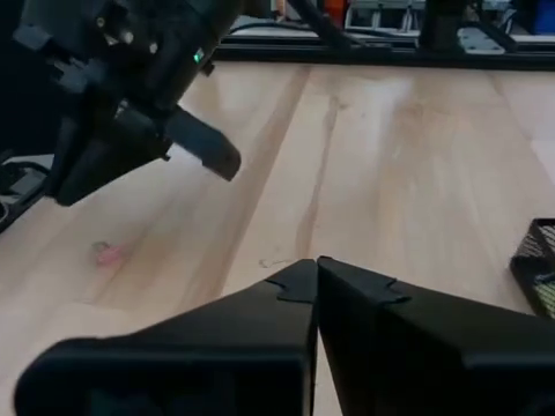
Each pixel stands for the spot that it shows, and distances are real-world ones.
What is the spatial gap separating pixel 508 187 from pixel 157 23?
11.30 inches

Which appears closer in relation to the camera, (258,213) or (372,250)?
(372,250)

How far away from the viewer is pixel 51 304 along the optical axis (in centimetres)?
22.8

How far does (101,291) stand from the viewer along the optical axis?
23.4cm

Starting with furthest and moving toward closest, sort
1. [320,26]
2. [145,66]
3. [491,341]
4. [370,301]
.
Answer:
[320,26]
[145,66]
[370,301]
[491,341]

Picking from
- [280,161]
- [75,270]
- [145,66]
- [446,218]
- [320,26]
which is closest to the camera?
[145,66]

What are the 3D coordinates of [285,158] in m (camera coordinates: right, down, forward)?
(0.007, -0.046, 0.348)

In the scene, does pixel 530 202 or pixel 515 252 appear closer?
pixel 515 252

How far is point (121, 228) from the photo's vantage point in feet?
0.92

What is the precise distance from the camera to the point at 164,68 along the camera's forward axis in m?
0.23

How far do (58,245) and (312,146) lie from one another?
0.23m

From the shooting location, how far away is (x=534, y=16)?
2969 mm

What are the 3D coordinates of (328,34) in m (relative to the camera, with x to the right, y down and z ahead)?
(0.074, -0.249, 0.534)

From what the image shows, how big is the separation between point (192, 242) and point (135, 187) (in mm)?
93

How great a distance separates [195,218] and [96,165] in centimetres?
7.8

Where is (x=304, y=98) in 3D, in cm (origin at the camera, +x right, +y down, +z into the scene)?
(3.3, -13.3, 45.5)

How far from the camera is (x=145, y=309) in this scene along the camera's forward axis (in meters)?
0.22

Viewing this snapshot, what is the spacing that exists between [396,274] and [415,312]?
0.609 feet

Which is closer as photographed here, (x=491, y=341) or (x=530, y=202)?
(x=491, y=341)

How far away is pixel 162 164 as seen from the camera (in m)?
0.35

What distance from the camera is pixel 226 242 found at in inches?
10.45

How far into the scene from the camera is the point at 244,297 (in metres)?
0.07
